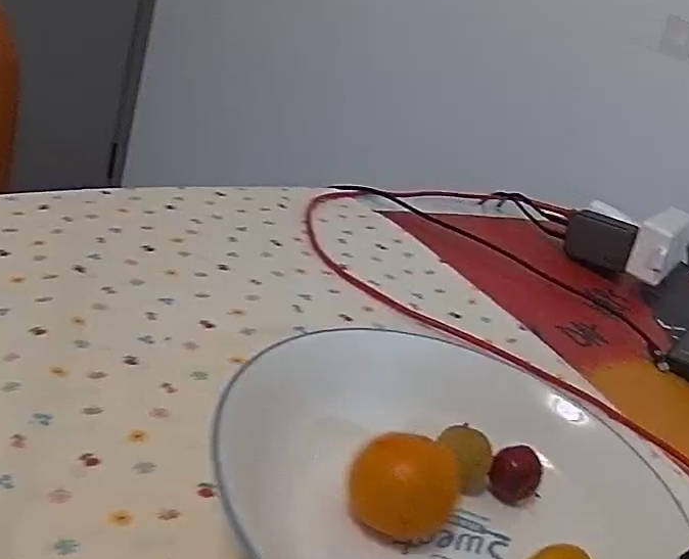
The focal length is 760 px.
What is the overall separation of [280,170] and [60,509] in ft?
4.359

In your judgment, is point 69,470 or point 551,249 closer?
point 69,470

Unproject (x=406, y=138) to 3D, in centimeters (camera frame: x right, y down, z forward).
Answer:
(10.9, -24.0, 128.0)

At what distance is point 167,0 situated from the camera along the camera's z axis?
184.1 centimetres

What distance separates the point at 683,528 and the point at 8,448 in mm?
284

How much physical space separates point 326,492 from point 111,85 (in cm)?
186.4

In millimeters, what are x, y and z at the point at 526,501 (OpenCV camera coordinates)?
(86, 97, 331)

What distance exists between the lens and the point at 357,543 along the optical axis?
275 millimetres

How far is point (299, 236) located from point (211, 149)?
126.1 cm

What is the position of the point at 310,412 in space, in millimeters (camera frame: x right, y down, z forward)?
(-14, 55, 315)

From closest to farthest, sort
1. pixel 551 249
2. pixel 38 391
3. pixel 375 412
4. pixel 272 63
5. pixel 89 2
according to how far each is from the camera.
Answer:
1. pixel 38 391
2. pixel 375 412
3. pixel 551 249
4. pixel 272 63
5. pixel 89 2

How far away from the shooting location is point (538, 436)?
0.352 meters

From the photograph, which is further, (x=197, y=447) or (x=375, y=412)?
(x=375, y=412)

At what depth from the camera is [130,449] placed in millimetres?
289

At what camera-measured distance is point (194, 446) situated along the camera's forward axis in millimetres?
303

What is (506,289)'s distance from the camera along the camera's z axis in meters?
0.580

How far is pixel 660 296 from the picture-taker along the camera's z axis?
726mm

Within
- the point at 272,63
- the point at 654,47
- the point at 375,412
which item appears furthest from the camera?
the point at 272,63

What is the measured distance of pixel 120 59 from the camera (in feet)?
6.316

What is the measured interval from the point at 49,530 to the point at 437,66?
3.629 feet

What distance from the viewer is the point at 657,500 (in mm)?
314

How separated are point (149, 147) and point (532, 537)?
1.797 m

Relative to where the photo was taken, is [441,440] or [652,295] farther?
[652,295]
